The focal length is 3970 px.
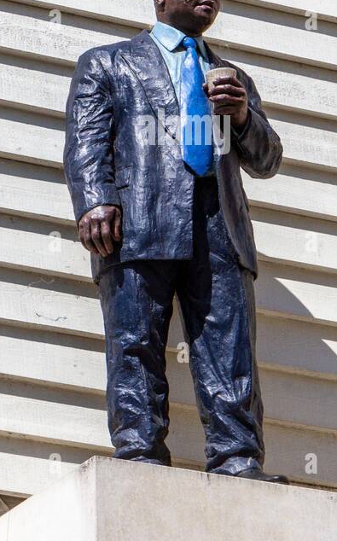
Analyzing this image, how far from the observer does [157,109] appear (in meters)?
12.9

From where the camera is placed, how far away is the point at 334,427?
44.7 feet

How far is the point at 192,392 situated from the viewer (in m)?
13.4

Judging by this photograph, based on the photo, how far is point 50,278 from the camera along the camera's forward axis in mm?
13311

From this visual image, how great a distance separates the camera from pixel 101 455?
12989mm

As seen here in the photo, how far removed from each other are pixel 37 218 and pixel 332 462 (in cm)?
131

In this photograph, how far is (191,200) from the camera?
12.6m

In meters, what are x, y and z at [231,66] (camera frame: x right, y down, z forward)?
(0.21, -0.68, 13.15)

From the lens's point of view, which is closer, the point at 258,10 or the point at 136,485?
the point at 136,485

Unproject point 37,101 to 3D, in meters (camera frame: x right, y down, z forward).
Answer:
(-0.45, -0.58, 13.69)

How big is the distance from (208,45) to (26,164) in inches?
32.9

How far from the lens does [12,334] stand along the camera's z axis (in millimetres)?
13050

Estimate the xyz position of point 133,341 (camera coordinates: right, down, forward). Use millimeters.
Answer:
(-109, 222, 12369)

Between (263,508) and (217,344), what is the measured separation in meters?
0.91

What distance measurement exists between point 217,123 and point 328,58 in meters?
1.87

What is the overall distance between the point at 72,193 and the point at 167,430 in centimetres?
85

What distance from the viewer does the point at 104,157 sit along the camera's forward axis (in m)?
12.7

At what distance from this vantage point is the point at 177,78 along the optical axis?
1308 centimetres

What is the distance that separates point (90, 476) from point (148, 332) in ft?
3.77
